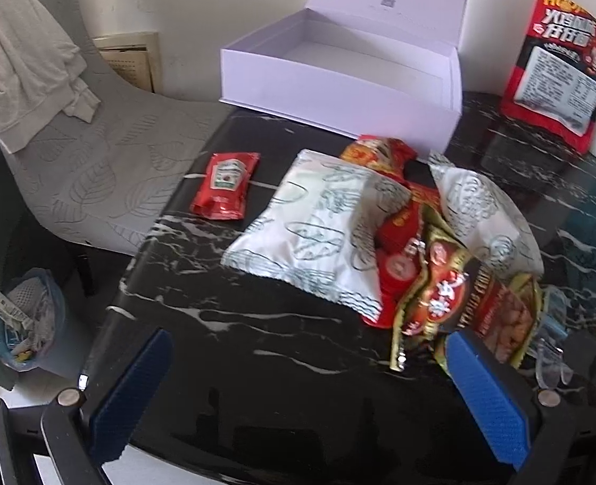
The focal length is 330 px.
Depth ordering question: the surface at (465, 339) in front of the surface at (582, 141) relative to the camera? True or false?
true

depth of the surface at (373, 23)
Round it. Say it as you would aloud.
fifteen inches

Need depth of the surface at (312, 296) from the camera. Round it. Say it as you would aloud.
seven inches

depth from camera for the surface at (232, 376)
Round it. Say it as you would aloud.
six inches

How far from the surface at (312, 296) is the surface at (395, 426)? Round it. Say it as you would aloud.
three inches

which of the surface at (171, 235) and the surface at (395, 426) does the camera see from farther away
the surface at (171, 235)

